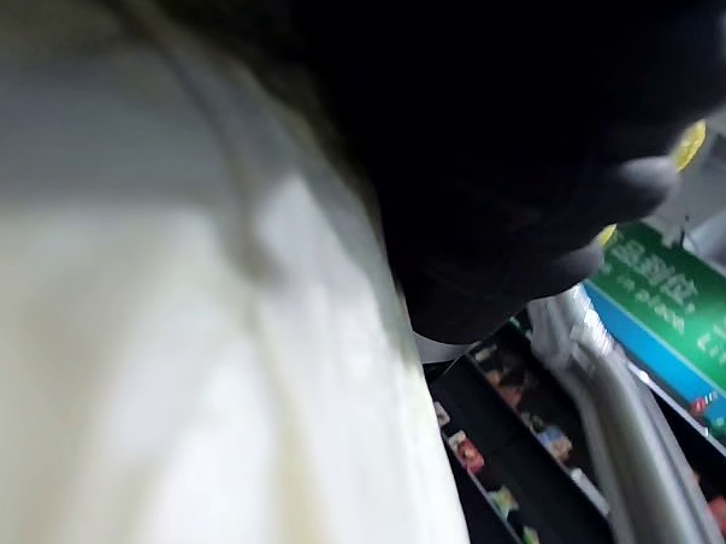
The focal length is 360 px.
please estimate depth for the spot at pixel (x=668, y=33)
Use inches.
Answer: 3.0 inches
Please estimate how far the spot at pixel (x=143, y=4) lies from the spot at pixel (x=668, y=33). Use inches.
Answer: 5.1 inches
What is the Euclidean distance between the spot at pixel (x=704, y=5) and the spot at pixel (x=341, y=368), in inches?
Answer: 4.5 inches
